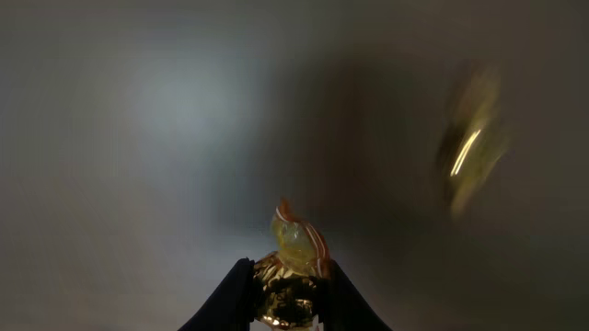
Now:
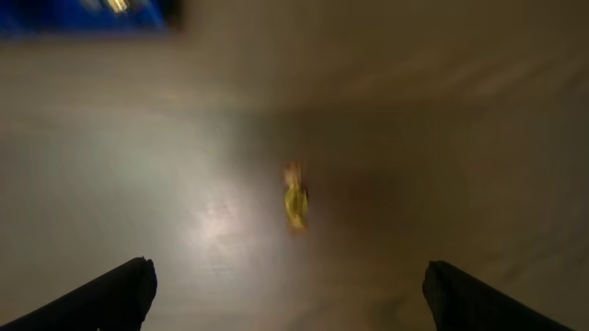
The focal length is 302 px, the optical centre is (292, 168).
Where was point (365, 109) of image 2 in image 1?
out of view
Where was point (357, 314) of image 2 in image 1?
out of view
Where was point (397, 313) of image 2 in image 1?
out of view
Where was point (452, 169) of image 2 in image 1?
out of view
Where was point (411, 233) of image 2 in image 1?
out of view
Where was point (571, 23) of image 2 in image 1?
out of view
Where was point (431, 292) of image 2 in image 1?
on the gripper
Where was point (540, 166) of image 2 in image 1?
out of view
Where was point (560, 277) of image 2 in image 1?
out of view
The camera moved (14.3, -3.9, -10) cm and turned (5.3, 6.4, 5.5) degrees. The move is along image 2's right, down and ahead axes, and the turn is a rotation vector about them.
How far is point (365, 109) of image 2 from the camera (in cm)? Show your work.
Match in image 1: out of view, so can't triangulate
Depth ≈ 26.4 cm
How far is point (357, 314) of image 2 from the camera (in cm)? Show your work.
Match in image 1: out of view, so can't triangulate
Depth ≈ 28.0 cm
